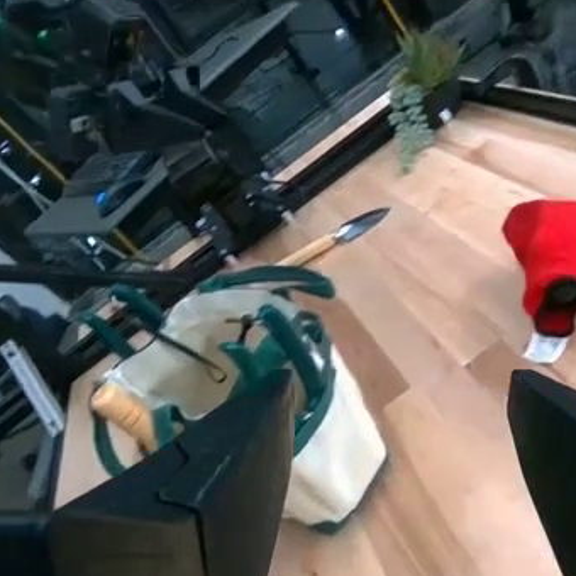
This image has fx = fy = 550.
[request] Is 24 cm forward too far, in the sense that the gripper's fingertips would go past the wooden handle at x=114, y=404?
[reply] yes
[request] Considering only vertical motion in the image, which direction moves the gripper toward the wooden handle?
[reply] down
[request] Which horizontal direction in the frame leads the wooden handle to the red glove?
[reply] right
